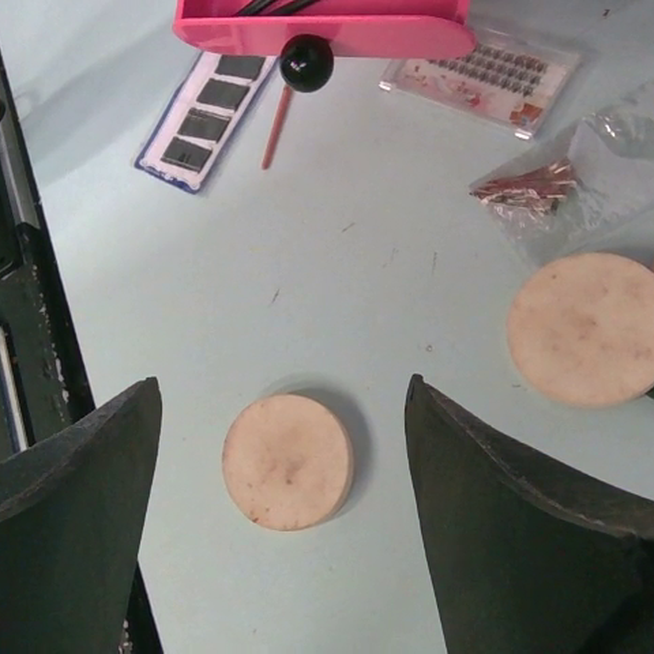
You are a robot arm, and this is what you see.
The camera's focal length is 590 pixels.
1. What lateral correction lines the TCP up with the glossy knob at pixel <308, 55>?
Right 1.4 cm
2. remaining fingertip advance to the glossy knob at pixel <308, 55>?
23.2 cm
